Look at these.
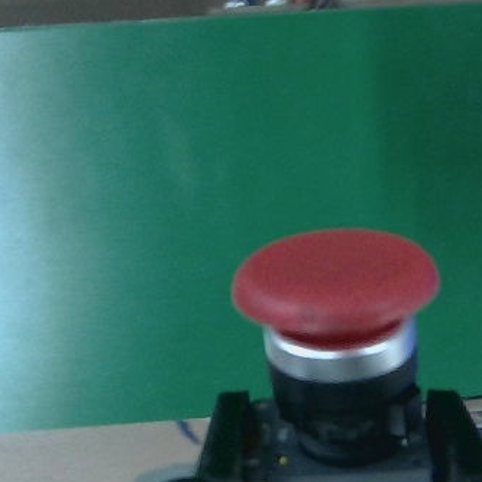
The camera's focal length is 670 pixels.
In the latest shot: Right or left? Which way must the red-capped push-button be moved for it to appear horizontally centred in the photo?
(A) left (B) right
A

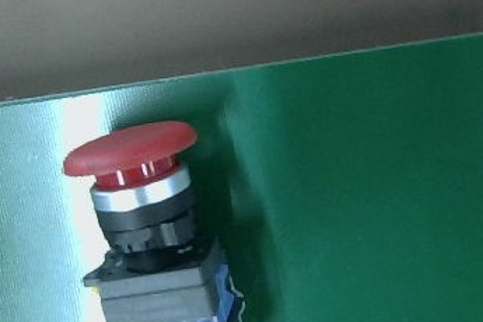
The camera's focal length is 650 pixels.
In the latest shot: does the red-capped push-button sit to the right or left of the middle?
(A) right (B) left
B

